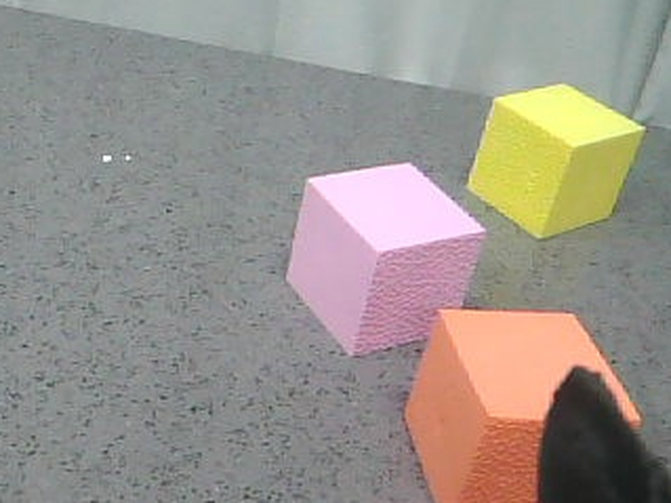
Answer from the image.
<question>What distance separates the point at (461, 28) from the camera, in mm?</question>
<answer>Looks like 710 mm.</answer>
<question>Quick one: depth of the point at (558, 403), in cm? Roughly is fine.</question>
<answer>Roughly 11 cm.</answer>
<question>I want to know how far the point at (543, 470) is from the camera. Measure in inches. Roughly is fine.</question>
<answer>The depth is 4 in.</answer>
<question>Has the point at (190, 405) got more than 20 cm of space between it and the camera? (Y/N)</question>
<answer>Y</answer>
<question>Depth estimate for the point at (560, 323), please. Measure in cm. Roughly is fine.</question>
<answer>Roughly 41 cm.</answer>
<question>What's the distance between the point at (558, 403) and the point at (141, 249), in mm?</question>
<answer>Roughly 409 mm in a straight line.</answer>
